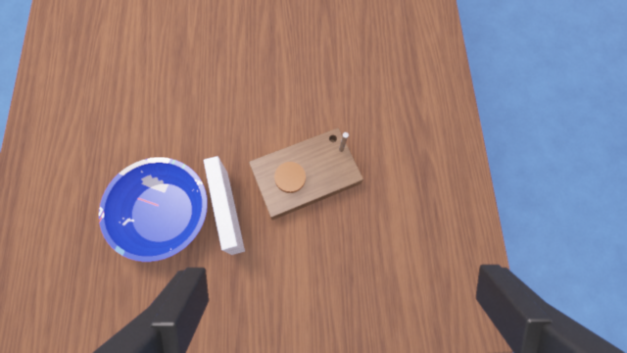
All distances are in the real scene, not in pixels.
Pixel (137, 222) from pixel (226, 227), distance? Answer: 122 millimeters.
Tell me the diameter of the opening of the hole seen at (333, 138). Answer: 10 millimeters.
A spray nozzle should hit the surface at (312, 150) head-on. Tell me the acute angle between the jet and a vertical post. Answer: 0 deg.
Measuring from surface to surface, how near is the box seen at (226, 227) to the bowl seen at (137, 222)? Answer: 9 millimeters.
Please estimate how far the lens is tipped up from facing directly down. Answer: 17 deg.
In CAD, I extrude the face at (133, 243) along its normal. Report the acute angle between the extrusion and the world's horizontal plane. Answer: 38 deg.
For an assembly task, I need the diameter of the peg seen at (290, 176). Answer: 36 millimeters.
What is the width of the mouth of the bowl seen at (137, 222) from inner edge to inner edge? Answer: 105 millimeters.
